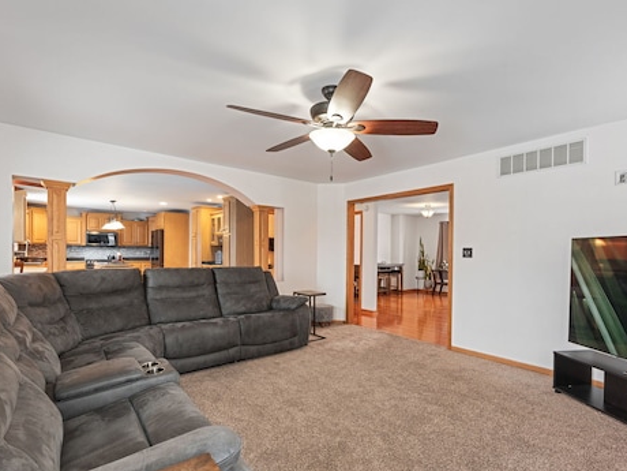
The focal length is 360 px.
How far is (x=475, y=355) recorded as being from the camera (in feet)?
13.3

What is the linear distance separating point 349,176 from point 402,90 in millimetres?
2954

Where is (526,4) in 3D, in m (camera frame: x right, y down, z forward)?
(1.02, -1.09, 1.68)

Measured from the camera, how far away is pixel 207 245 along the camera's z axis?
903cm

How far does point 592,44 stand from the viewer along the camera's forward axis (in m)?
1.97

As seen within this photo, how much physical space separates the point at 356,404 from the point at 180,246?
7989 millimetres

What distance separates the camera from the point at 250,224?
749cm

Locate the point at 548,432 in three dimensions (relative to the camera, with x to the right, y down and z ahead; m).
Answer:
(1.58, 1.32, 2.28)

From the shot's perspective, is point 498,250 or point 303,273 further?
point 303,273

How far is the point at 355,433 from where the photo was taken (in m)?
2.31

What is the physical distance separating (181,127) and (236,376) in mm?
2439

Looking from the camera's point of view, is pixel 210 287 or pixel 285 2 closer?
pixel 285 2

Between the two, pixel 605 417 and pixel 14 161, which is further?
pixel 14 161

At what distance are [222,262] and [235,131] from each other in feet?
17.0

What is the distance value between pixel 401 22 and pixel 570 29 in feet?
2.96

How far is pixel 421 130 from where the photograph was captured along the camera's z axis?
2568mm

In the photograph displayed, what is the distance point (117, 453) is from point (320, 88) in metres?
2.35

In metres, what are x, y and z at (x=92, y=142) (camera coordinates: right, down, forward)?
(-2.41, -1.01, 4.08)

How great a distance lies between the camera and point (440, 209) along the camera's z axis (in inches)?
356

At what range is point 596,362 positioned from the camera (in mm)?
2652

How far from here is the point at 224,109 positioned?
10.0ft

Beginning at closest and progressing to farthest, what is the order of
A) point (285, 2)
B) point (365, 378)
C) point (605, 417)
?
point (285, 2)
point (605, 417)
point (365, 378)

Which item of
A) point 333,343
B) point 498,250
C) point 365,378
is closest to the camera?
point 365,378
